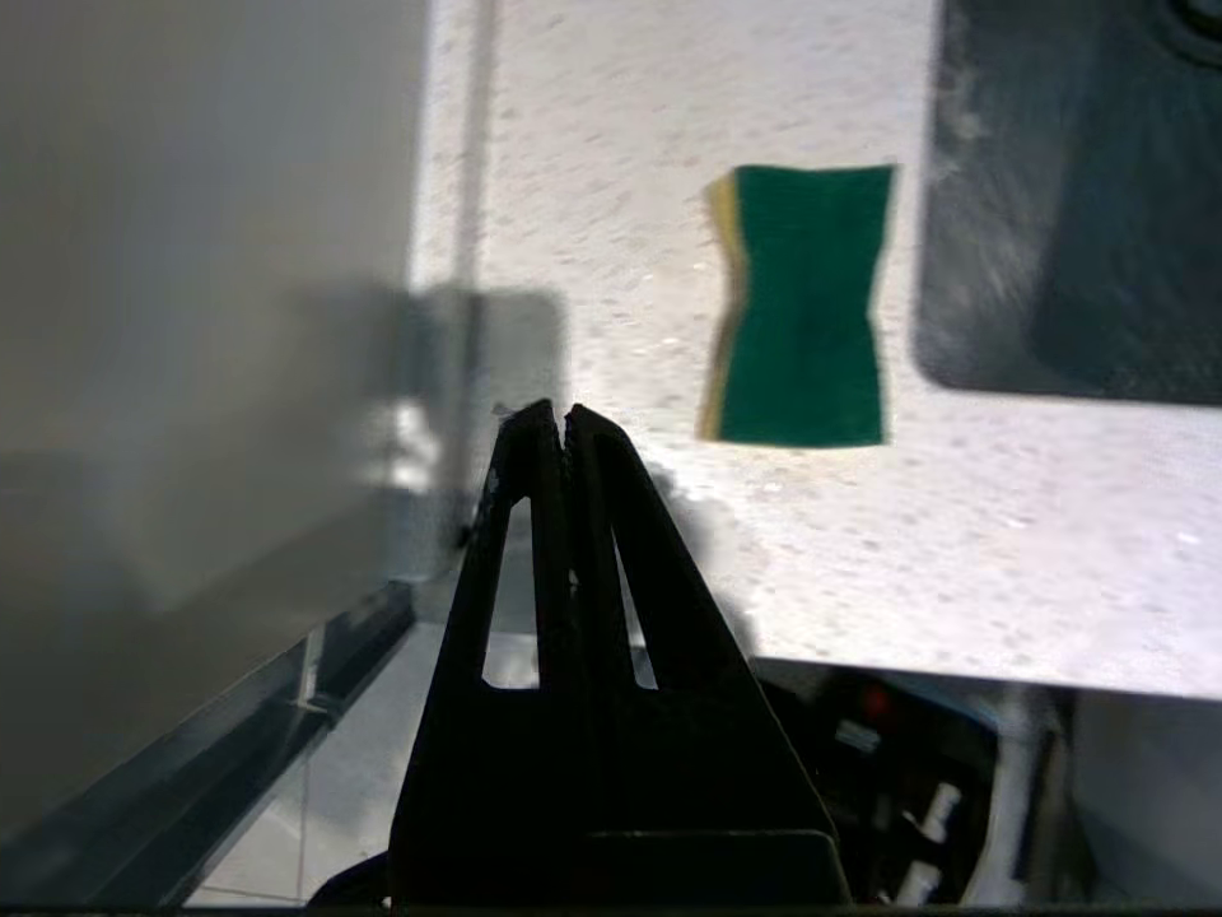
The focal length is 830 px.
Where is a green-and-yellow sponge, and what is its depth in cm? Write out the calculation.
Position in the image: (797, 306)
Opposite edges: (795, 447), (802, 170)
Span in the image = sqrt((802 - 795)**2 + (447 - 170)**2) = 277 px
True span ~ 9.4 cm
Depth = focal length * true span / span in the image = 830 * 9.4 / 277 = 28.2 cm
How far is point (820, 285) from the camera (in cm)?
28.0
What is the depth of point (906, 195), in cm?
28.4
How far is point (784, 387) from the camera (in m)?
0.283
